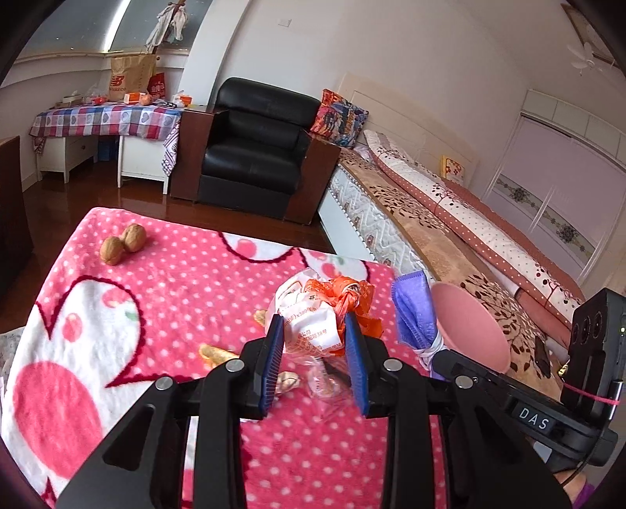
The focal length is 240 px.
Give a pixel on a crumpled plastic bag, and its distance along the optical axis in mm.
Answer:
(313, 317), 117 mm

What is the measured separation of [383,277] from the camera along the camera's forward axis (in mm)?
402

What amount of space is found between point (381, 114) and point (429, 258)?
158.2cm

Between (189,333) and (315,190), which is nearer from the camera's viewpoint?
(189,333)

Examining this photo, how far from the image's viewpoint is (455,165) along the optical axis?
6.506ft

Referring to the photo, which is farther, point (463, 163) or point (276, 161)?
point (463, 163)

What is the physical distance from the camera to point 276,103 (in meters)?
1.44

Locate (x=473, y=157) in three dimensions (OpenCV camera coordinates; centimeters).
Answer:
(176.4, -110.9, 207.7)

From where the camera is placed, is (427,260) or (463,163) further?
(463,163)

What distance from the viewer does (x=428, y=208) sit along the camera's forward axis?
0.97 meters

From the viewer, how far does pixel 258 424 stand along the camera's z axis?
0.538 feet

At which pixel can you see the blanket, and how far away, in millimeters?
(188, 298), 237 millimeters

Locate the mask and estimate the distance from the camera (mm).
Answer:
[415, 309], 168 mm

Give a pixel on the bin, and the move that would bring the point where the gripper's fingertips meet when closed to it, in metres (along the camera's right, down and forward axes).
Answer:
[473, 329], offset (0.348, 0.120, 0.293)

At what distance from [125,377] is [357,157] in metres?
1.58

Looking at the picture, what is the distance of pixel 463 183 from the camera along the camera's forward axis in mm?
2229

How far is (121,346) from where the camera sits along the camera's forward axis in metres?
0.16

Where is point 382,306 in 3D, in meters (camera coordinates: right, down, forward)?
(0.103, 0.073, 0.349)

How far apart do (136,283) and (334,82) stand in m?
1.97

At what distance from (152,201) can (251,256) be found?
4.056 ft

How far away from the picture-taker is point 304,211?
4.756 feet
